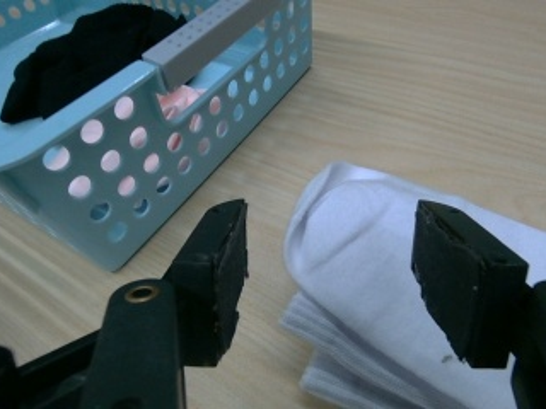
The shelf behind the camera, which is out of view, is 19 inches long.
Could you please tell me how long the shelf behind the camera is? 19 inches
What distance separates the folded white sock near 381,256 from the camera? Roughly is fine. 14 centimetres
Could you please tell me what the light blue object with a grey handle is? A plastic basket
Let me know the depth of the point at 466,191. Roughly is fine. 18 centimetres
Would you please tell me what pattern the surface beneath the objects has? It has a light wood-grain pattern.
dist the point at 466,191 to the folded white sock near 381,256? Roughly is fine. 7 centimetres
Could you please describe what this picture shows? A black gripper is positioned around a folded white fabric item, which looks like a sock, on a light wood-grain surface beside a light blue plastic basket holding black and pink items.
